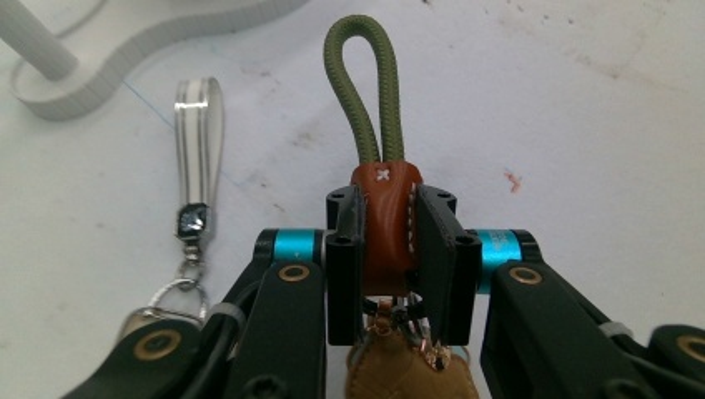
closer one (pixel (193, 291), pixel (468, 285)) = Pixel (468, 285).
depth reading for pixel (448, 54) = 21.1 centimeters.
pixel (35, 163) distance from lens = 20.1 centimeters.
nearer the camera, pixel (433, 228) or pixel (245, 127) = Pixel (433, 228).
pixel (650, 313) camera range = 14.4 centimeters.
